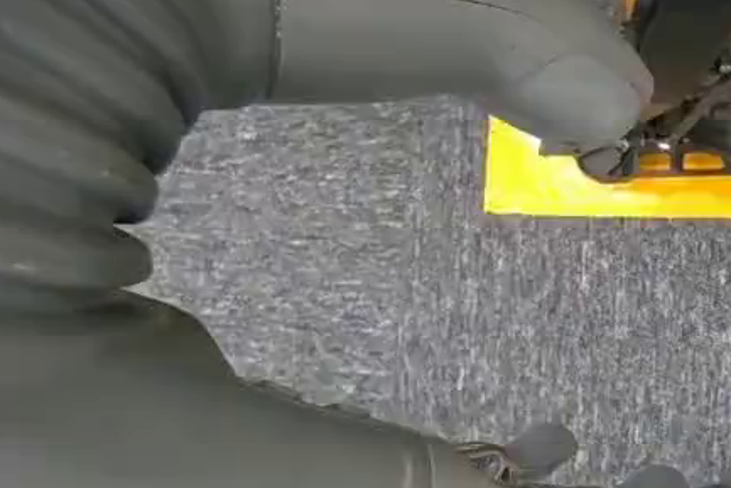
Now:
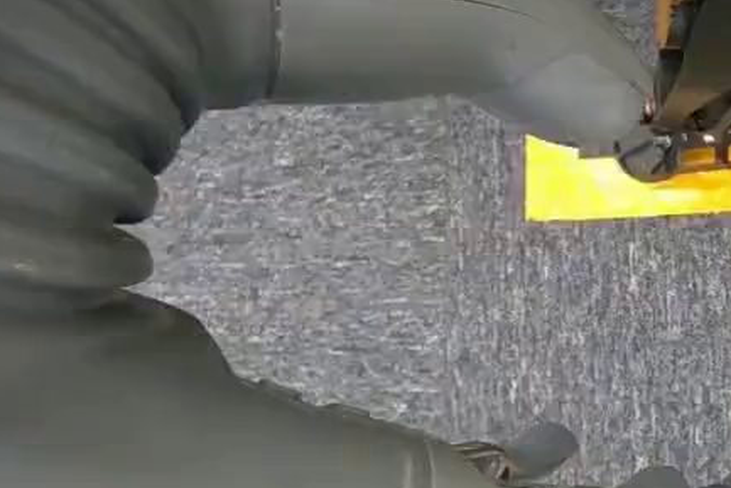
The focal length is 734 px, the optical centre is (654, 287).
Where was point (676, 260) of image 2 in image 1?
[627, 262]
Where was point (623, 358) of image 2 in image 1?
[570, 354]
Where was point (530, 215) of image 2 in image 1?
[489, 207]
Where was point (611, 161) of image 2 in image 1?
[571, 160]
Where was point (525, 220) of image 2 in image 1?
[483, 212]
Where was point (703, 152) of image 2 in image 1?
[658, 158]
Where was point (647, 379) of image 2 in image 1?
[592, 375]
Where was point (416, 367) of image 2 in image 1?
[366, 349]
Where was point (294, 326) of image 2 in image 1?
[247, 301]
